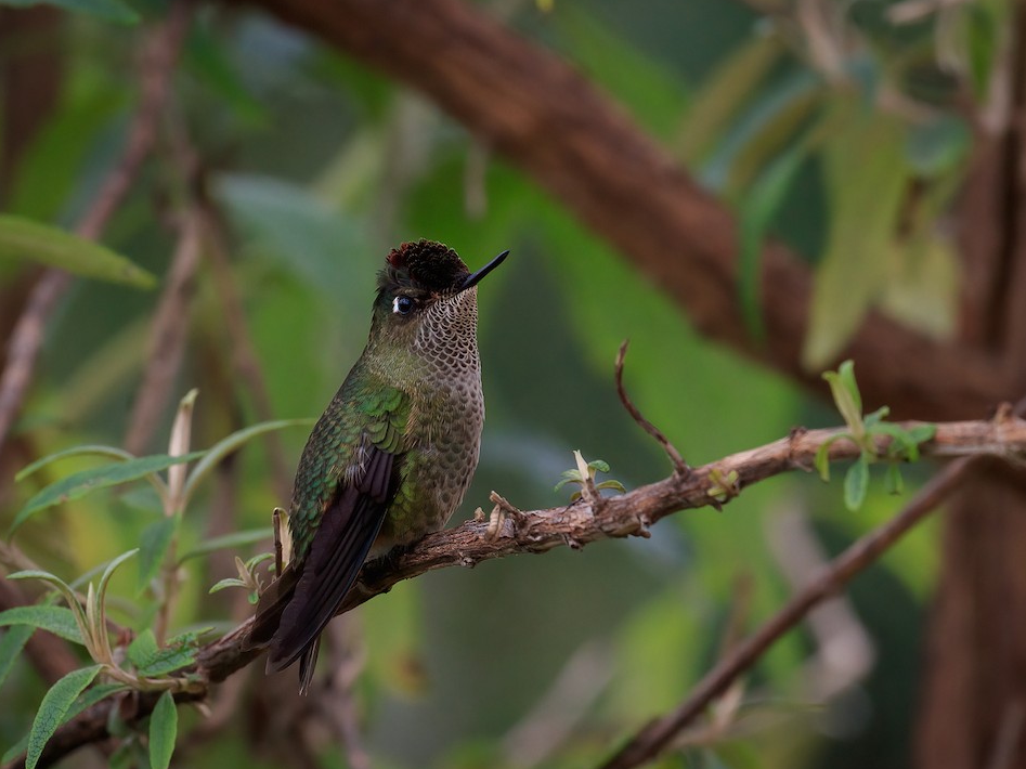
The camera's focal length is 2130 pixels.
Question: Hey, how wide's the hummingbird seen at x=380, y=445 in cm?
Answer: 3.2 cm wide.

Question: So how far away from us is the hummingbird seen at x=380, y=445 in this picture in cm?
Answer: 41.4 cm or so.

